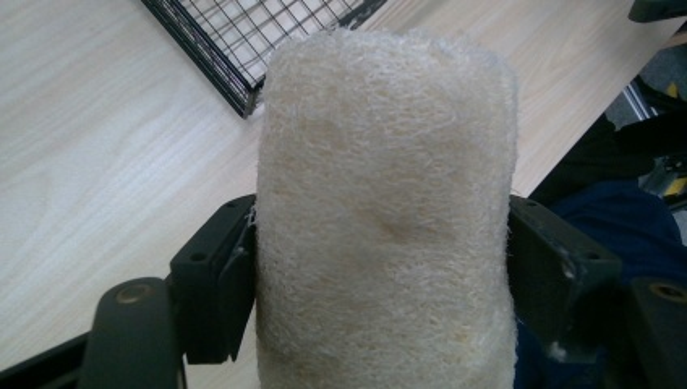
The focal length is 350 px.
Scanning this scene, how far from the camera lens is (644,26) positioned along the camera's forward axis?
356 millimetres

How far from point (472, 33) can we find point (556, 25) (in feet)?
0.313

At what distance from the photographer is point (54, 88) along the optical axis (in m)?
0.205

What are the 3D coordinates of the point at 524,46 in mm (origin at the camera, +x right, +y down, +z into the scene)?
(160, -132, 310)

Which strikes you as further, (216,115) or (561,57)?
(561,57)

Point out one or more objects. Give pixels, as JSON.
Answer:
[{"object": "loofah sponge", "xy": [388, 219]}]

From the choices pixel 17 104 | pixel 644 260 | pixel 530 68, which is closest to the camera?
pixel 17 104

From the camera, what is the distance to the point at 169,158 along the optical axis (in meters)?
0.225

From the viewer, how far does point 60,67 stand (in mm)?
205

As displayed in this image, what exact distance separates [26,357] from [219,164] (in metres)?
0.158

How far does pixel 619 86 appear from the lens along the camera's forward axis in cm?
34.8

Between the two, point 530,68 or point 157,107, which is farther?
point 530,68

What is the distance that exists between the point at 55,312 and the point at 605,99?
47.9 cm

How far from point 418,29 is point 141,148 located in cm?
21.9

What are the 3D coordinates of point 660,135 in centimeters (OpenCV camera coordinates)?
(43.6, -8.2, 48.0)

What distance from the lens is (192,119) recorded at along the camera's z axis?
0.228m

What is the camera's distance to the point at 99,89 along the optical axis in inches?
8.34

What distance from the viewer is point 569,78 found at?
328 millimetres
